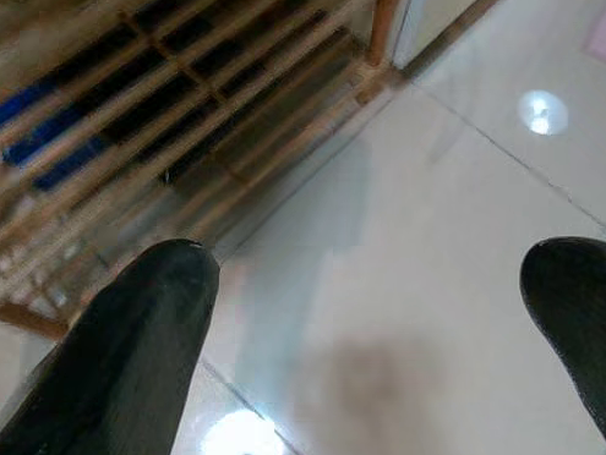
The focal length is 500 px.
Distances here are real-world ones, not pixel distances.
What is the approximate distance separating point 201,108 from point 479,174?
481mm

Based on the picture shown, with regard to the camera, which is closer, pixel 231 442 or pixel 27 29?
pixel 27 29

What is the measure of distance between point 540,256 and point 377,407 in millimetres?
631

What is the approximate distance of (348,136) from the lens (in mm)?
819

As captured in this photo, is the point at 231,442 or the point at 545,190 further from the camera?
the point at 545,190

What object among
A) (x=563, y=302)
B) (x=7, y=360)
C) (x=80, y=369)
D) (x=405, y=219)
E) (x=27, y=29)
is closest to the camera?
(x=80, y=369)

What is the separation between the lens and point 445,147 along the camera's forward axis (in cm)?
81.7

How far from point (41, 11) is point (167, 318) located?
279 millimetres

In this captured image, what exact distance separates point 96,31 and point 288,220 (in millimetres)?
480

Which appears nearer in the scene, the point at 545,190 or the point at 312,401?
the point at 312,401

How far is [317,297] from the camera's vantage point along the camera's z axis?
72.3 centimetres

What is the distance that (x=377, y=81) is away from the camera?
2.793 feet

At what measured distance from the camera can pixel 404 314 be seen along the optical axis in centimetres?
71.7

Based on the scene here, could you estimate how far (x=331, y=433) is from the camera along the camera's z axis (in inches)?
25.98

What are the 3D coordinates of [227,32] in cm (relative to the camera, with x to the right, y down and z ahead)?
(-7.3, -18.8, 47.7)

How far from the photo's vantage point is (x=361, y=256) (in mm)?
747

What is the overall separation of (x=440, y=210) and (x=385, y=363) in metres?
0.257

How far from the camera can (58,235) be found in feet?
1.484

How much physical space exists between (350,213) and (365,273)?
9.9 cm

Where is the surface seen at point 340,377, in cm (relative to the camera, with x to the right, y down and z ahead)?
(5.3, 20.9, 68.6)

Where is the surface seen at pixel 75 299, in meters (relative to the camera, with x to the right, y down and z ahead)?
(-0.278, 0.088, 0.620)

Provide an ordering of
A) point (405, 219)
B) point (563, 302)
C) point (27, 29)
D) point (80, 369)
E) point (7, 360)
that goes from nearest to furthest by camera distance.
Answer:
point (80, 369) < point (563, 302) < point (27, 29) < point (7, 360) < point (405, 219)

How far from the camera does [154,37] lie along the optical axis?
42.5 centimetres
